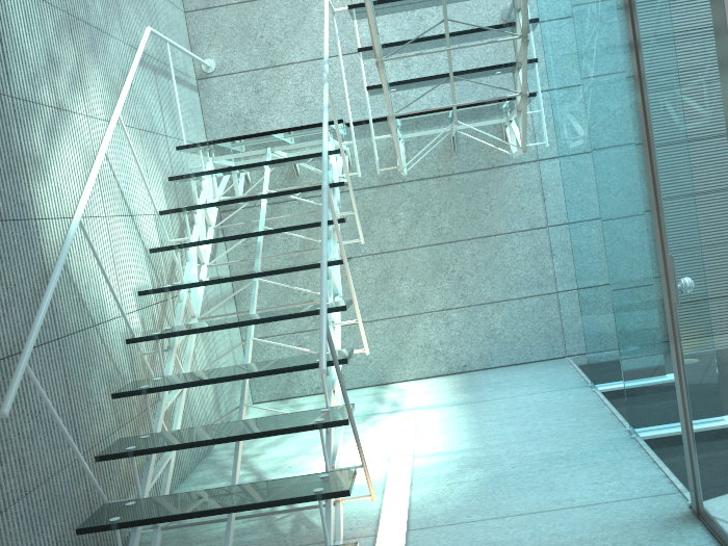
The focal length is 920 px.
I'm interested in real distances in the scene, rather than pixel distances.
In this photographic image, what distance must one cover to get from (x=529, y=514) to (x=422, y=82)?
2.29 meters

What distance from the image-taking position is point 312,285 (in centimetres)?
568

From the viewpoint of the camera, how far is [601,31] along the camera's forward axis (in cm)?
312

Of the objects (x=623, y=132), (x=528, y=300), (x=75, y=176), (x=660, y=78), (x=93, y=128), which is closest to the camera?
(x=660, y=78)

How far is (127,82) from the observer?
13.1 feet

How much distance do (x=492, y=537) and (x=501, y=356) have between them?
282 cm

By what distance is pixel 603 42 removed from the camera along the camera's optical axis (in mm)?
3113

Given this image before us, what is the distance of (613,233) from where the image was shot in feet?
11.4

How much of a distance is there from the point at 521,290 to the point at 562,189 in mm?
1082

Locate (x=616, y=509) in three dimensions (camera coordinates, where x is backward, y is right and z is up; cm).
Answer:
(-292, 81, -76)

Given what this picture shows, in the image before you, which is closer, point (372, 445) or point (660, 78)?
point (660, 78)

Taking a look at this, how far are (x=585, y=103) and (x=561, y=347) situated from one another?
7.49ft

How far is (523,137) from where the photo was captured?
4532mm

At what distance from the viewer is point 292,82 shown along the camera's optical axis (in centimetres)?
560

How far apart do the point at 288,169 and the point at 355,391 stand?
4.65 feet

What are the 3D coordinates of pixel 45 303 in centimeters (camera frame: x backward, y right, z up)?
(-283, -96, -9)

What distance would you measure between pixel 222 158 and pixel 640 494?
2740 mm

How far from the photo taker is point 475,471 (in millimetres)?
3577

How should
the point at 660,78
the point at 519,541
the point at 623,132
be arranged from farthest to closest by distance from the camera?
1. the point at 623,132
2. the point at 519,541
3. the point at 660,78

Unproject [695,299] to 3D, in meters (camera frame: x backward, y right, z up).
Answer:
(-2.42, 0.88, -0.07)

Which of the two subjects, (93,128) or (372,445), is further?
(372,445)

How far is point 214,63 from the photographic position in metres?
5.62

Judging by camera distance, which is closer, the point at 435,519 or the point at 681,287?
the point at 681,287
